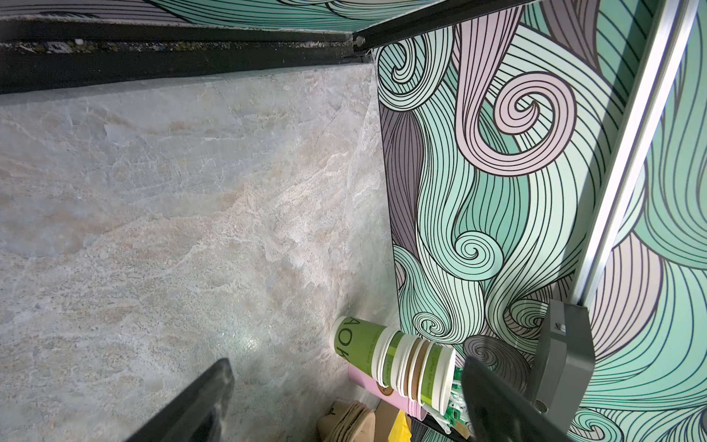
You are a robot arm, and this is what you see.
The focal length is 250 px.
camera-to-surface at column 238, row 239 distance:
282 millimetres
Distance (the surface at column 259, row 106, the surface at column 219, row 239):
146 millimetres
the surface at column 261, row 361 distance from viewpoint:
331 millimetres
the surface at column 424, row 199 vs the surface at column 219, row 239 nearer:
the surface at column 219, row 239
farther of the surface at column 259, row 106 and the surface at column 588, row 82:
the surface at column 588, row 82
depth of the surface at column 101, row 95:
178 millimetres
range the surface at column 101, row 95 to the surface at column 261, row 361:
304 millimetres
